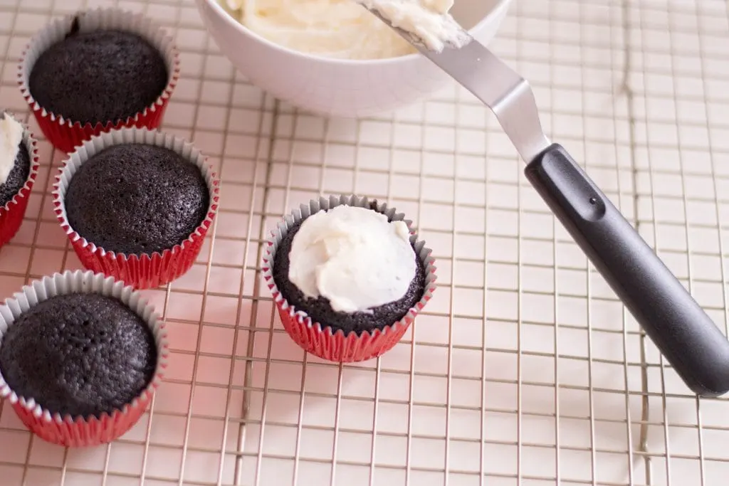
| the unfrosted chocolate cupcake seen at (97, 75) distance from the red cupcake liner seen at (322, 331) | 16 centimetres. |
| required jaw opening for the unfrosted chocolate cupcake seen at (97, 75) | 7 centimetres. |
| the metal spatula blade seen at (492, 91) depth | 51 centimetres. |
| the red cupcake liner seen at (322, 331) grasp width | 7 centimetres. |
